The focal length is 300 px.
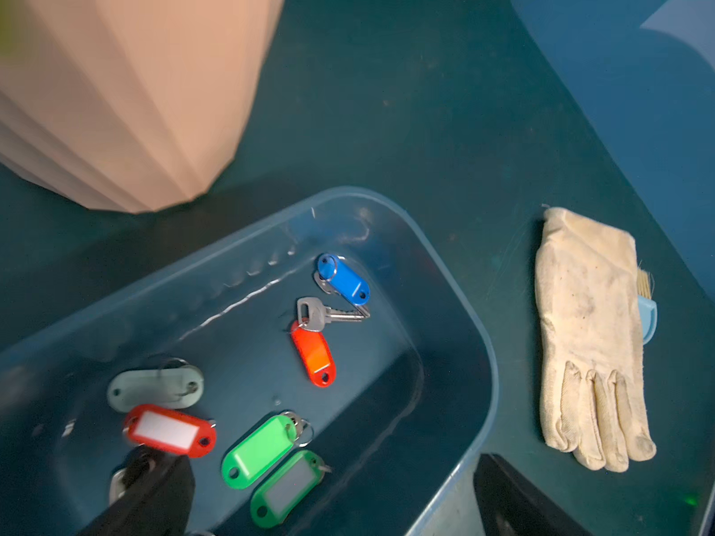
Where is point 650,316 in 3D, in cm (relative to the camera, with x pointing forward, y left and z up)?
(38.6, -35.0, -5.5)

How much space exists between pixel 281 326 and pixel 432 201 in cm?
17.9

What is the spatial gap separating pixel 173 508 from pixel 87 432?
11.7cm

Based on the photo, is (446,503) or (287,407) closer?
(287,407)

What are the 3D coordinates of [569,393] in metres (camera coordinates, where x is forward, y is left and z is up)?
(0.288, -0.195, -0.109)

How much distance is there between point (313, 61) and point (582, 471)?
425 millimetres

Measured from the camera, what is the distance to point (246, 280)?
188 mm

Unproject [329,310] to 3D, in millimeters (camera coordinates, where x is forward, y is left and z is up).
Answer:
(216, 21, -30)

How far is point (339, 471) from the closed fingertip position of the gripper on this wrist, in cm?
12.2

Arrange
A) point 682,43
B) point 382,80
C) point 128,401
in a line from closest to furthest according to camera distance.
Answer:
1. point 128,401
2. point 382,80
3. point 682,43

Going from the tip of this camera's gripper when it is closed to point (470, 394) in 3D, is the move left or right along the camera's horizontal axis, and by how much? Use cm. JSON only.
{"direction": "right", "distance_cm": 8.3}

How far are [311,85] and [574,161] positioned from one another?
35.4 cm

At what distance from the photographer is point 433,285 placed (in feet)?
0.69

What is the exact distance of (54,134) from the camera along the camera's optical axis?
0.10 metres

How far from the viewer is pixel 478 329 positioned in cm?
19.8

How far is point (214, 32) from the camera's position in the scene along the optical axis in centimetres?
10.2

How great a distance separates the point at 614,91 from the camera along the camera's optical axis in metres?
0.44

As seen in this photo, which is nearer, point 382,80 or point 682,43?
point 382,80

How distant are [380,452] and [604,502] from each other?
0.780ft

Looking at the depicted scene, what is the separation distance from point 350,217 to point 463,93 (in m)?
0.25

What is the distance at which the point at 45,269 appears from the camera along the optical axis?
0.506 ft

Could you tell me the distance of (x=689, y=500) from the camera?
1.083 feet

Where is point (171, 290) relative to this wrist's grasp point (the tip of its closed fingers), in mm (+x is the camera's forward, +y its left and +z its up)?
(48, 85, 44)

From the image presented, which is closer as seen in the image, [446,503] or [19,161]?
[19,161]

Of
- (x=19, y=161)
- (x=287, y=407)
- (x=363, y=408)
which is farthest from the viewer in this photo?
(x=363, y=408)

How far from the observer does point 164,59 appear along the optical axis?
9.3cm

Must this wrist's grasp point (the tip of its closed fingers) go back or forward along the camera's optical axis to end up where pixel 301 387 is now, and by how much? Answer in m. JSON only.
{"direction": "forward", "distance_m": 0.103}
